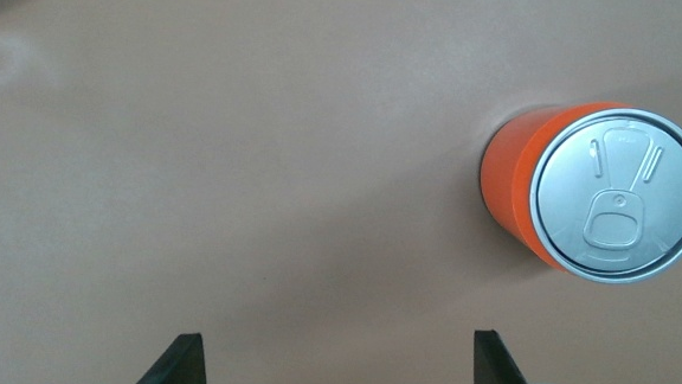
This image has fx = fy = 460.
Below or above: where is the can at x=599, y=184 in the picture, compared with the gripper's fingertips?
Above.
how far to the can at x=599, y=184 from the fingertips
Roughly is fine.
36 centimetres.
